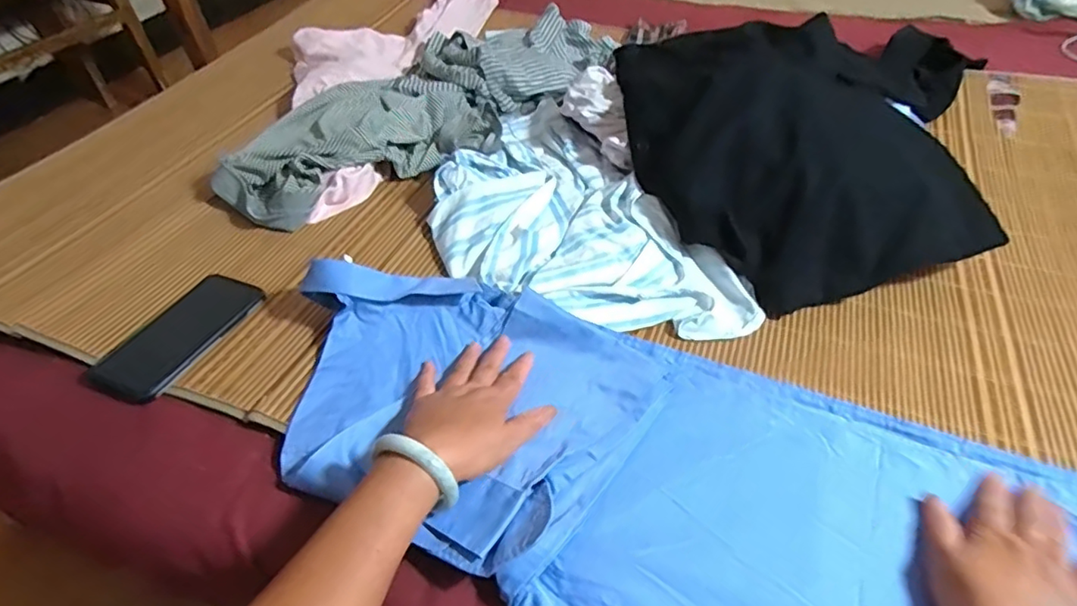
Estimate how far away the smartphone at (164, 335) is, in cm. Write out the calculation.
Opposite edges: (107, 395), (249, 283)
True size parallel to the image plane: about 18.3 cm
Apparent size = sqrt((249 - 107)^2 + (395 - 283)^2) = 181 px
Focal length: about 580 px
Distance = focal length * true size / apparent size = 580 * 18.3 / 181 = 58.6 cm
